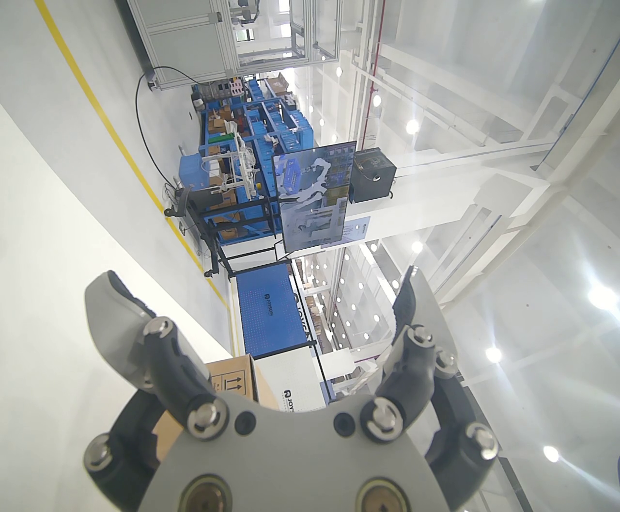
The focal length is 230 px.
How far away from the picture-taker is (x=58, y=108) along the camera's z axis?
3.338 ft

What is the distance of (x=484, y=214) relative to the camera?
4.22 m

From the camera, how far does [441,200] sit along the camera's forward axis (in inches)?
148.65

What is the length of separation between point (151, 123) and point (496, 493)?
8053 mm

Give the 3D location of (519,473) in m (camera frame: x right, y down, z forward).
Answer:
(4.129, 3.943, 3.698)

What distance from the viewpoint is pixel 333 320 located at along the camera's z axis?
20.721 ft

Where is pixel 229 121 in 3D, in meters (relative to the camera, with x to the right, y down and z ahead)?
(-1.169, -2.427, 3.988)

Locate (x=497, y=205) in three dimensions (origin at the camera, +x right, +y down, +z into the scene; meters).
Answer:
(3.491, -0.946, 3.870)

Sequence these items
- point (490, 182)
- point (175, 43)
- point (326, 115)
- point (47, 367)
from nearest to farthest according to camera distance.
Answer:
point (47, 367)
point (175, 43)
point (490, 182)
point (326, 115)

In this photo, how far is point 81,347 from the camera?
239 millimetres

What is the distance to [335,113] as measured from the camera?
16.837 feet

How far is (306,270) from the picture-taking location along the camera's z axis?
5785mm

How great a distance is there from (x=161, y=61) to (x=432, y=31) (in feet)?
14.31

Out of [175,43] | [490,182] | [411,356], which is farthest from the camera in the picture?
[490,182]

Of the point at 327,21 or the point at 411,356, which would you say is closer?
the point at 411,356

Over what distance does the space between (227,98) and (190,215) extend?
133.31 inches

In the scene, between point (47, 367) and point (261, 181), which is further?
point (261, 181)

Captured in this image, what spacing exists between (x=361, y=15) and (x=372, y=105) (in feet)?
4.91

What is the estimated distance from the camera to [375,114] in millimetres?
4756

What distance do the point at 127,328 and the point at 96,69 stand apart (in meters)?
2.22

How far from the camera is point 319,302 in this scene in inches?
241.22

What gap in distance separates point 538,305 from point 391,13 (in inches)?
231.39

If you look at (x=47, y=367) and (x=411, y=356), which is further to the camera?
(x=47, y=367)
